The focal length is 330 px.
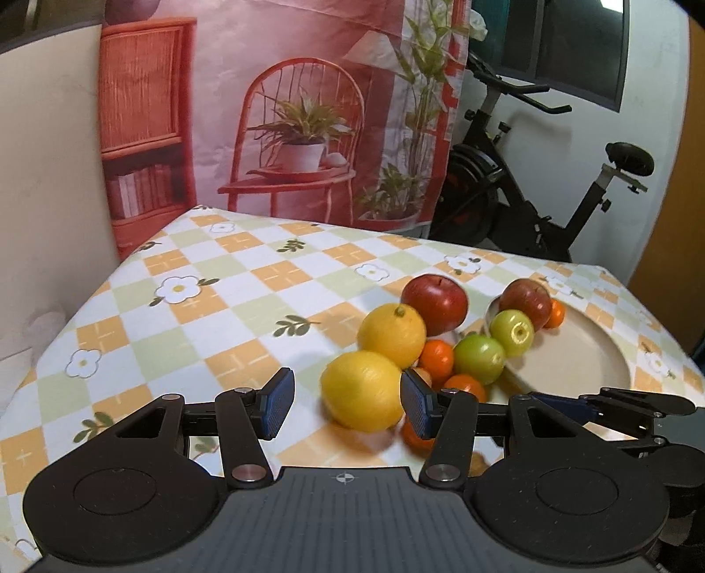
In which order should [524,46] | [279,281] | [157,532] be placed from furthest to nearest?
[524,46] → [279,281] → [157,532]

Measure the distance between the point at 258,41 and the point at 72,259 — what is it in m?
0.83

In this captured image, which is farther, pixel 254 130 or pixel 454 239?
pixel 454 239

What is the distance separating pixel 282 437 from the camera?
0.22 meters

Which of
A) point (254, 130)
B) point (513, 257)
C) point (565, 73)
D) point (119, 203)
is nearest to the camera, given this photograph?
point (513, 257)

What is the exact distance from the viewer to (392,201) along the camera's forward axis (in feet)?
3.93

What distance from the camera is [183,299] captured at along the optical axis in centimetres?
32.6

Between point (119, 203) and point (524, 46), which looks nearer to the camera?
point (119, 203)

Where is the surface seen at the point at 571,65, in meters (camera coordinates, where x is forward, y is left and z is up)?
(1.008, -1.099, 1.133)

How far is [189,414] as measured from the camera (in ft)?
0.30

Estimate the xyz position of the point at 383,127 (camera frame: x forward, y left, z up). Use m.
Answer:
(0.982, -0.125, 0.564)

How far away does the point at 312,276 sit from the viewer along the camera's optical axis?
395mm

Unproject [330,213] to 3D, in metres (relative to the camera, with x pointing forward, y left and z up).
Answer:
(1.030, 0.049, 0.272)

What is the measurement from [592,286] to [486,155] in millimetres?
958

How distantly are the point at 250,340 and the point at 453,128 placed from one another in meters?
1.42

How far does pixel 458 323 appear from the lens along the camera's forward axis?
304mm

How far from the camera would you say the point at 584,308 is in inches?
16.30

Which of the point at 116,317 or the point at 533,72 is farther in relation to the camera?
the point at 533,72

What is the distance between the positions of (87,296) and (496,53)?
2227 millimetres

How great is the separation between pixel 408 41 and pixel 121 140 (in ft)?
2.97

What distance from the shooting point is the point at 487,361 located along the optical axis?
0.817 ft

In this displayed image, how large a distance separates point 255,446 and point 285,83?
86.1 cm

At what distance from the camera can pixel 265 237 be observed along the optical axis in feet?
1.54
